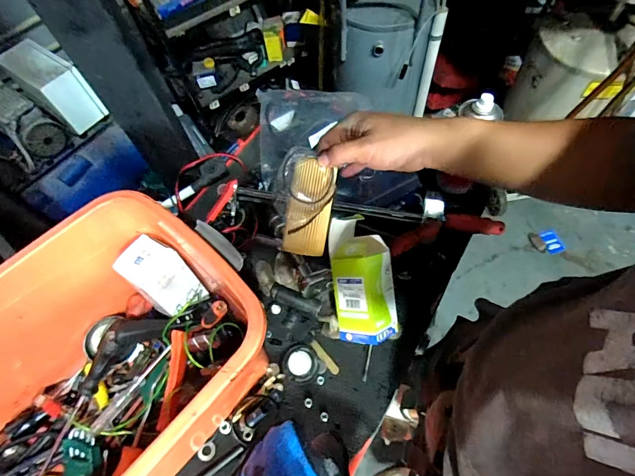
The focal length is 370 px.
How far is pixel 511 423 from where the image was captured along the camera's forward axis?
10.76 inches

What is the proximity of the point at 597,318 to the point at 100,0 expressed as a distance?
53.7 cm

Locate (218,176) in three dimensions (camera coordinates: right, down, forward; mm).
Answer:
(-176, -109, 656)

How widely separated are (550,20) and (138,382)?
4.981 ft

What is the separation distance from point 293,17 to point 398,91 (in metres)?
0.607

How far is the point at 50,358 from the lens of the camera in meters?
0.496

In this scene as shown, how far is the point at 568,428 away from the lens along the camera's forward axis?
23.3 centimetres

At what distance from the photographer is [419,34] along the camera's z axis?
1263 mm

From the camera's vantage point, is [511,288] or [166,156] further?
[511,288]

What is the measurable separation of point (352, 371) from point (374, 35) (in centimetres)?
114.9

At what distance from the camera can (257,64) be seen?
5.229 ft

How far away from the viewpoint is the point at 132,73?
18.33 inches

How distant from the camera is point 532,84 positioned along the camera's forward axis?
128.5 cm

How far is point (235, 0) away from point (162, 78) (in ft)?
1.499

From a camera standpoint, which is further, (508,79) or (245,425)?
(508,79)

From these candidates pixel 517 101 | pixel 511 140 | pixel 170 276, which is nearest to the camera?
pixel 511 140

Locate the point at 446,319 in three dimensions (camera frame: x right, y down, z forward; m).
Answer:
(0.522, 0.329, 1.469)

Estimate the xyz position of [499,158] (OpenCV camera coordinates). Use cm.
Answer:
(19.0, -8.3, 37.8)

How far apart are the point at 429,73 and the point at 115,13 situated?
1.301 meters

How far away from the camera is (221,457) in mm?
478

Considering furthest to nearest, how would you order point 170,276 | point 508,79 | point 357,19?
point 508,79 > point 357,19 > point 170,276

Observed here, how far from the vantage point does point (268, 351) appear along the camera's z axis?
529 millimetres

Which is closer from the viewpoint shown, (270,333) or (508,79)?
(270,333)
